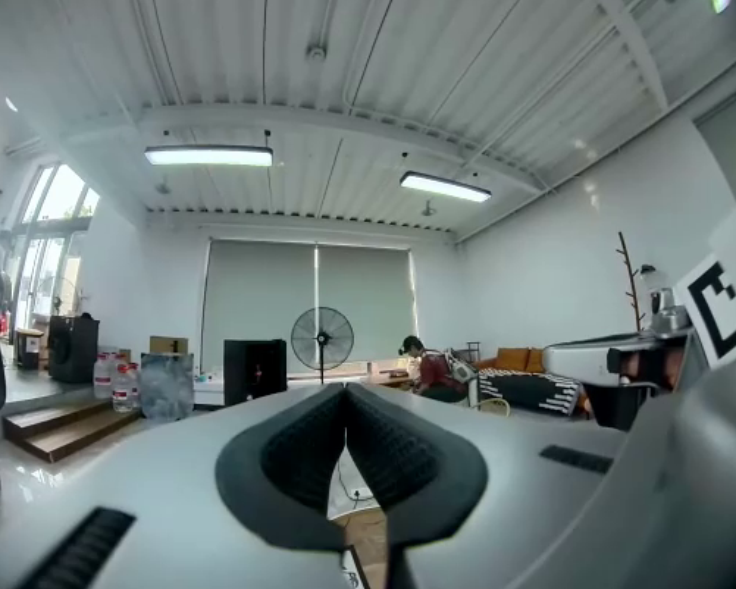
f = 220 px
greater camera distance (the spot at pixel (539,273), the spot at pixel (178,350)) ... the spot at pixel (539,273)
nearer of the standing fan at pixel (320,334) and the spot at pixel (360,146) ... the spot at pixel (360,146)
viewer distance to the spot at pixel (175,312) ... 8.6ft
